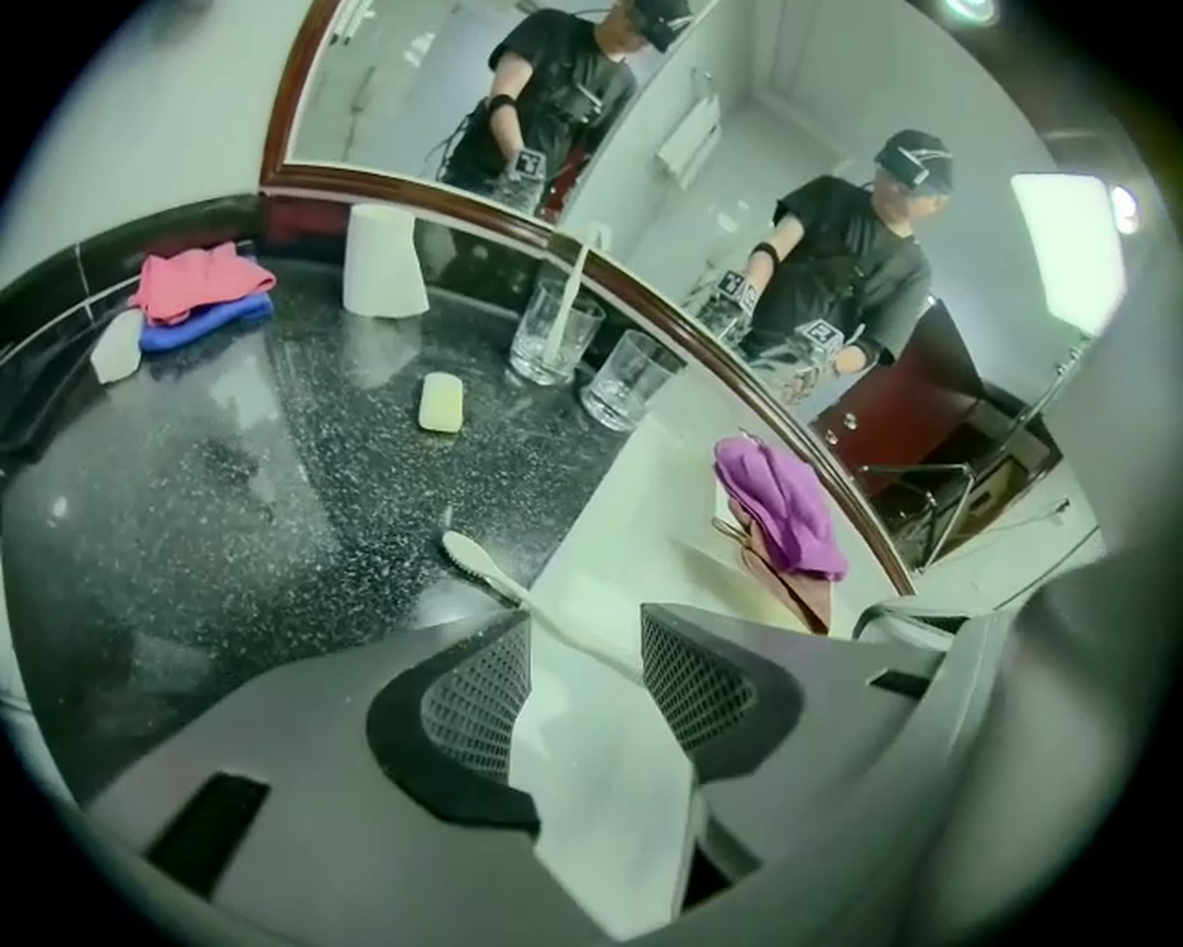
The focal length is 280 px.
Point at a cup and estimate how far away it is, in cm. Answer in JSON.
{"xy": [638, 367], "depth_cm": 26.2}
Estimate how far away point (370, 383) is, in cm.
18.7
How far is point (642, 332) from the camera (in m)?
0.319
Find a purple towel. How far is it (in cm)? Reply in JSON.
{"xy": [779, 489], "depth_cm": 23.4}
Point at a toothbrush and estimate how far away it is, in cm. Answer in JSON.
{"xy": [470, 557], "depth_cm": 14.9}
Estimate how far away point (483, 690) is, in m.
0.073
